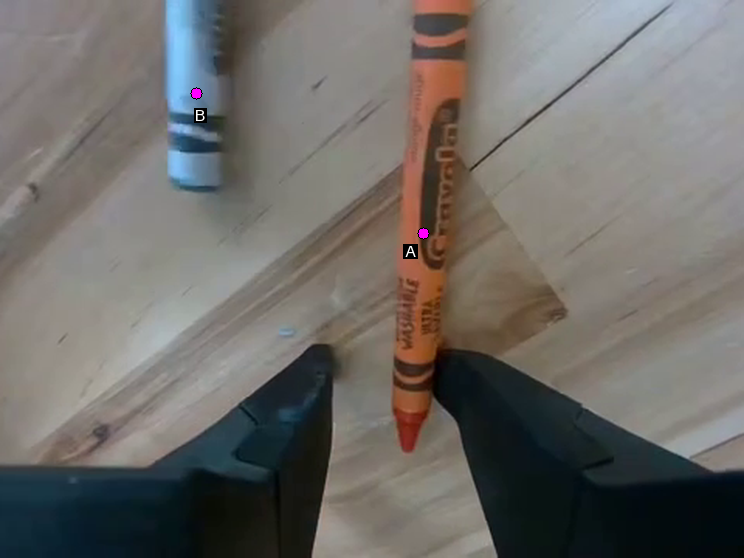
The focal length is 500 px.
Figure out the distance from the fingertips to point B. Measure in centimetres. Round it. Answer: approximately 7 centimeters
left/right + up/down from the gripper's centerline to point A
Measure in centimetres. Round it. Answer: 0 centimeters right / 3 centimeters up
